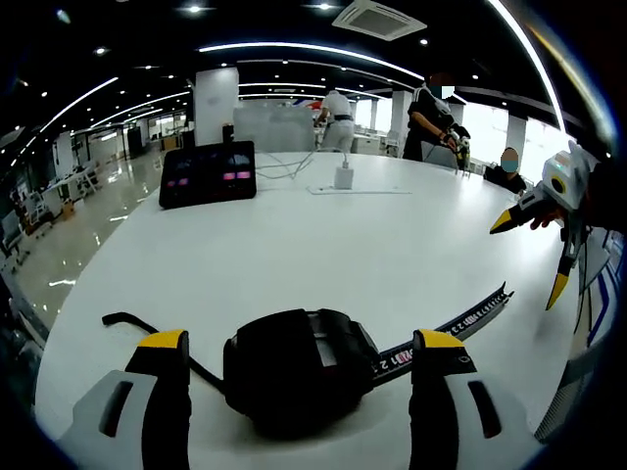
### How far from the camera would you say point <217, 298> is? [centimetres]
20.3 centimetres.

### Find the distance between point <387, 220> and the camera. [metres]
0.386 metres.

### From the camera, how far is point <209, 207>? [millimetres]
403 millimetres.

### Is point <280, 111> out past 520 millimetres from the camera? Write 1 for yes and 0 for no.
1

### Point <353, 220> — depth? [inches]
14.8 inches.

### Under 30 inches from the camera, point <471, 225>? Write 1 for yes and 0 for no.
1

